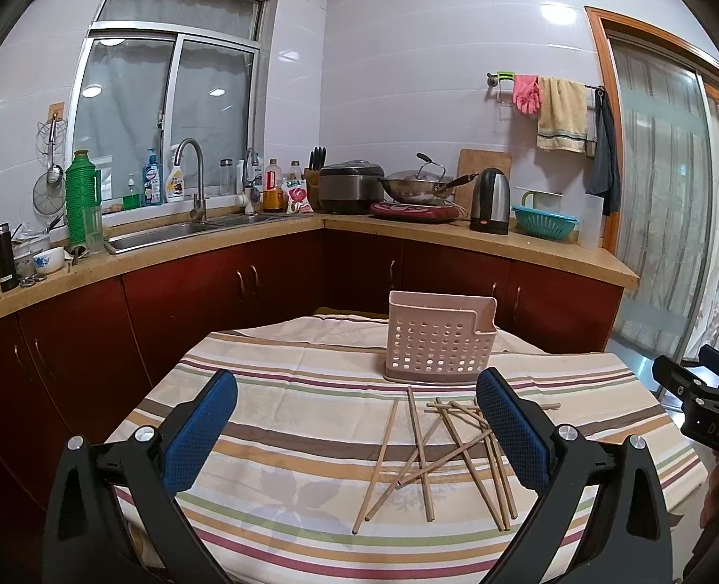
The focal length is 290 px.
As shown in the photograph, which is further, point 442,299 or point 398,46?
point 398,46

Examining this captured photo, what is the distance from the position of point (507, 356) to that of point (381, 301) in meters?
0.596

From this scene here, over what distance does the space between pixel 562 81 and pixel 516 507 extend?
4.766ft

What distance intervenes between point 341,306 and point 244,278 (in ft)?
1.493

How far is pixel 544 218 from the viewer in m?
0.879

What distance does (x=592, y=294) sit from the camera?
0.626 meters

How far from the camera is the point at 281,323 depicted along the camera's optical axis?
0.708 m

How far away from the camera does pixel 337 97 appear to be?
1.542m

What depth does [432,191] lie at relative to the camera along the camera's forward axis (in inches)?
42.19

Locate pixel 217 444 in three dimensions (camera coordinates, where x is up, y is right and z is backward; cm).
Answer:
(-20.9, -19.4, -32.2)

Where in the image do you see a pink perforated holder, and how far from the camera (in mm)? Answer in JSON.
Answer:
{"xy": [435, 340], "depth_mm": 446}

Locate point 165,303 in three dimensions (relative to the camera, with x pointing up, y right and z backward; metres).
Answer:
(-0.033, -0.529, -0.665)

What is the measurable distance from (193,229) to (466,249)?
91.7 centimetres

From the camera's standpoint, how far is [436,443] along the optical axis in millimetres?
351

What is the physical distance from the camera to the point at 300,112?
152.8cm

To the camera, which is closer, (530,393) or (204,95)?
(530,393)

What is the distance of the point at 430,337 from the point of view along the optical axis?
17.46 inches

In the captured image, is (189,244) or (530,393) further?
(189,244)
